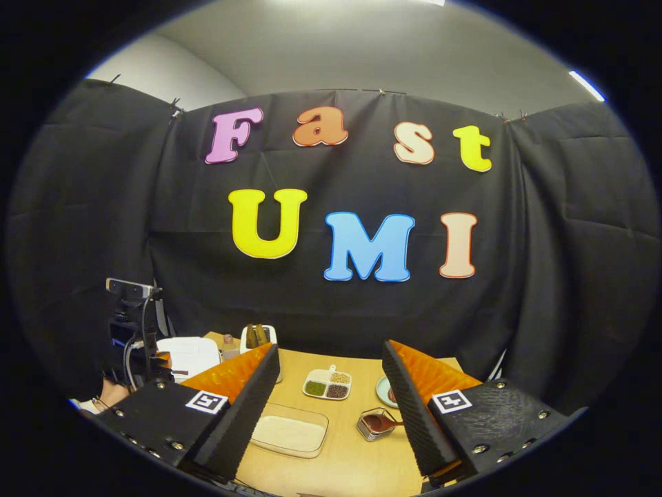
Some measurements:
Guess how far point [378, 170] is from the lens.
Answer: 0.826 metres
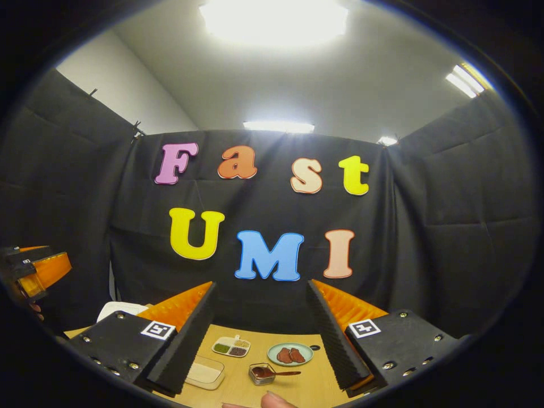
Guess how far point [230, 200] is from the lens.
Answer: 0.974 metres
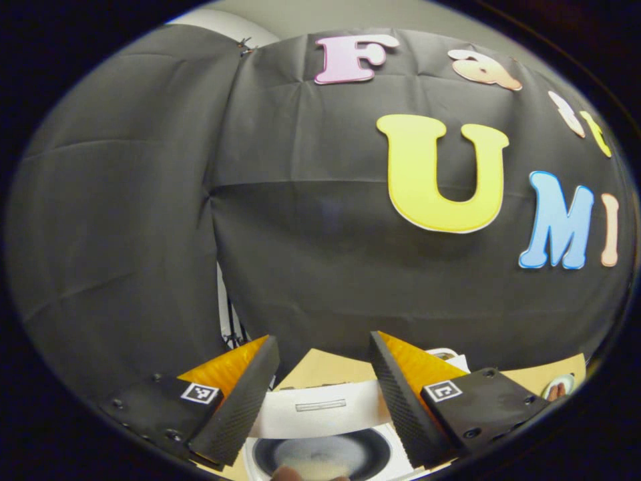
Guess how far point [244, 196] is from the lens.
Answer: 0.605 metres
